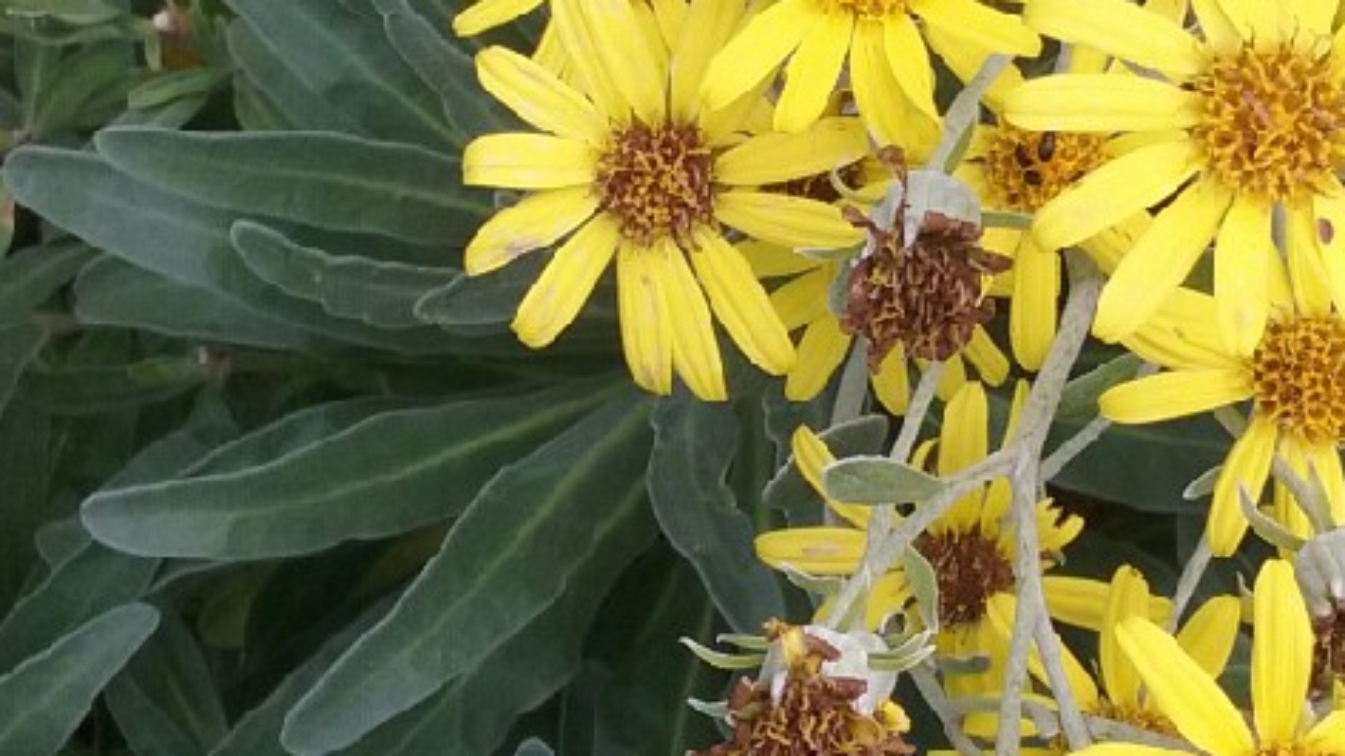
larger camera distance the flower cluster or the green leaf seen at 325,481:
The green leaf
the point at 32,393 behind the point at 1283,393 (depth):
3.1 in
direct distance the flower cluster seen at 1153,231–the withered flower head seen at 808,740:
1.4 in
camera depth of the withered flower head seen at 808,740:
8.2 in
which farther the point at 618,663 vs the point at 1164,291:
The point at 618,663
